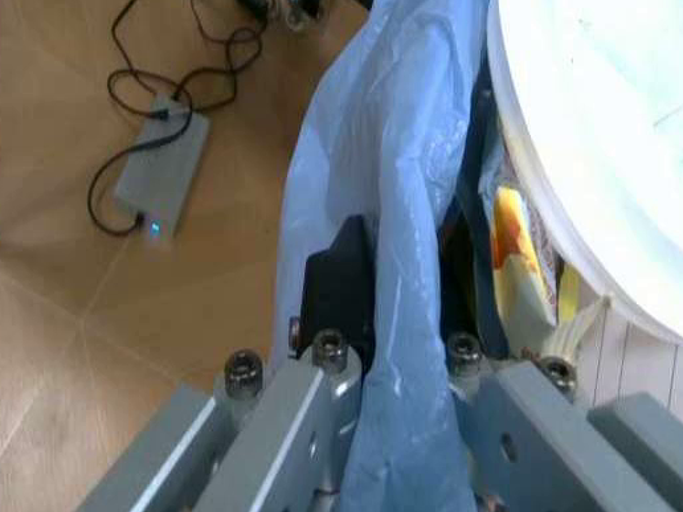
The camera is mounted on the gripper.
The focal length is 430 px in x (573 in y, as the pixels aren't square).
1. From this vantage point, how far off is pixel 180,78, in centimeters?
Pixel 180,78 sits about 112.0 centimeters away.
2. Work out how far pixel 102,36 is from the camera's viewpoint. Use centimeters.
Pixel 102,36 sits about 106.2 centimeters away.
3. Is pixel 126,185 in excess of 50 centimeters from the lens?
Yep
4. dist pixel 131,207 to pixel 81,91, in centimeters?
Somewhere around 26.9 centimeters.
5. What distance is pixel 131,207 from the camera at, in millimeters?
About 920 millimeters from the camera.
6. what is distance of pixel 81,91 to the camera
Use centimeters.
98.7 centimeters.
